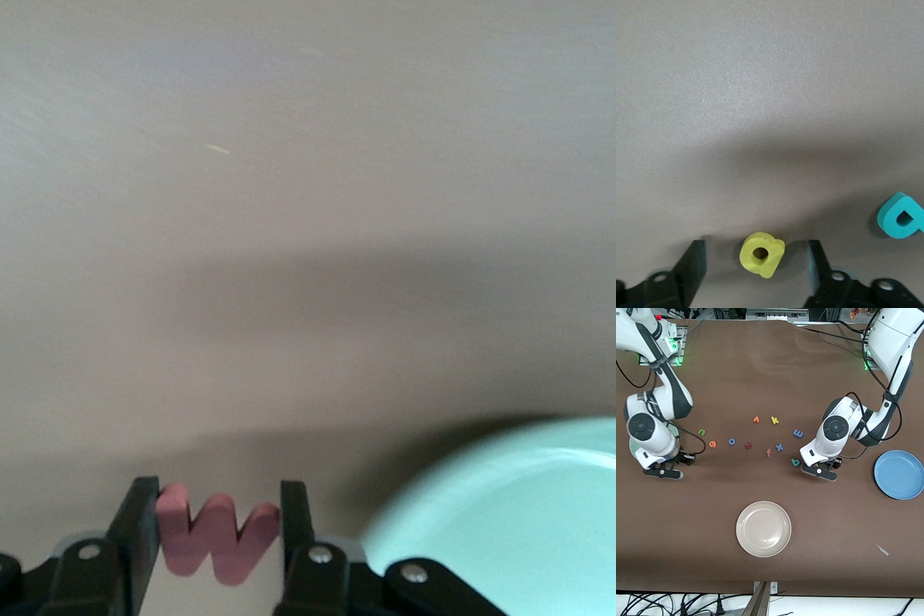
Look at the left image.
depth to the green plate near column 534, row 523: 22.2 centimetres
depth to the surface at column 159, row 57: 18.1 centimetres
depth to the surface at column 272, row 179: 19.3 centimetres
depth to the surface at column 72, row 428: 19.9 centimetres
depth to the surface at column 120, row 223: 18.9 centimetres
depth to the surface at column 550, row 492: 22.0 centimetres
